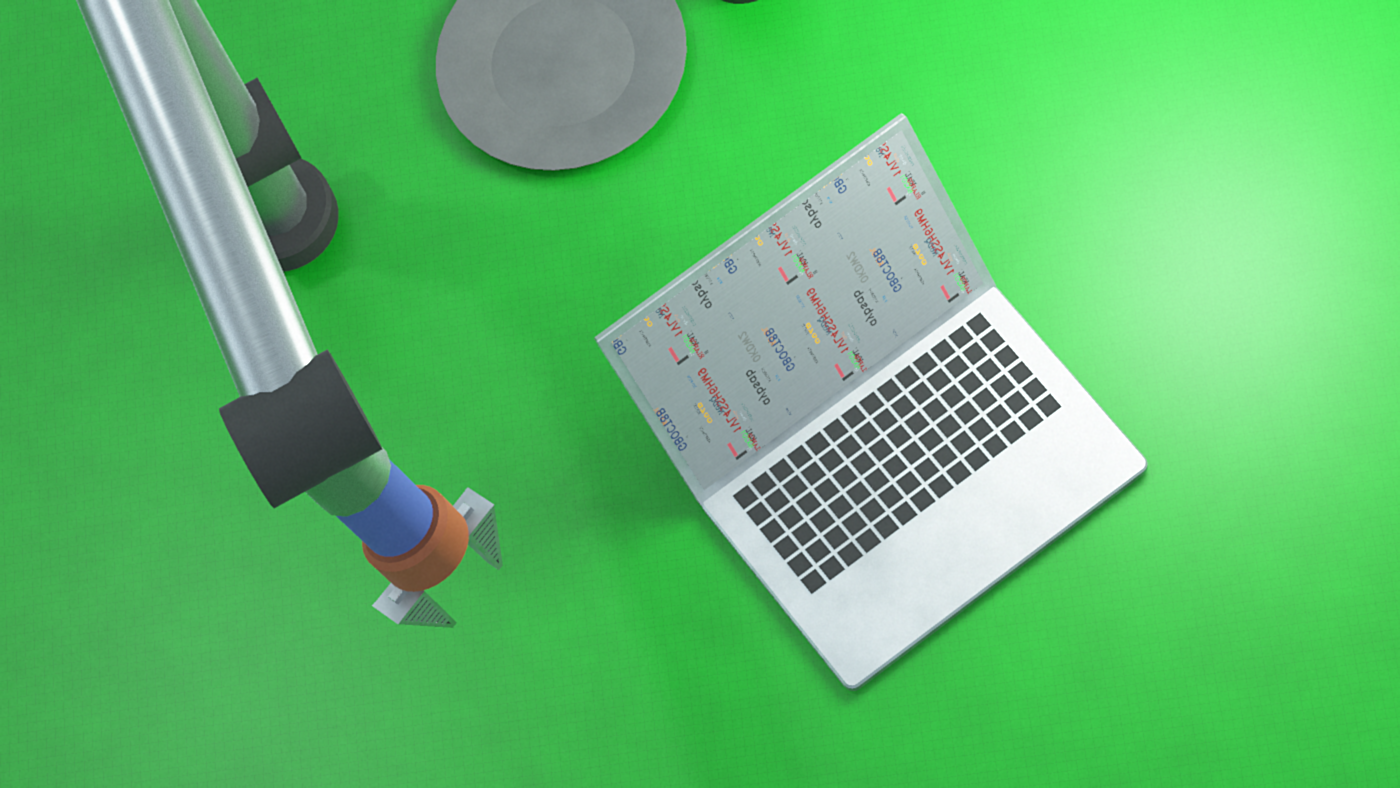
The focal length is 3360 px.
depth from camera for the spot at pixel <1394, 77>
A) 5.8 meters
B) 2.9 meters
B
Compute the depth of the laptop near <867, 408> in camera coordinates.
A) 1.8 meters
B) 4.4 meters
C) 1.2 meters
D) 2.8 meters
D
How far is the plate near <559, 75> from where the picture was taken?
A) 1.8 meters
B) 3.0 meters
B
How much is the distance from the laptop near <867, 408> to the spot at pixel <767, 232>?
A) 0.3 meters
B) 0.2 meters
B
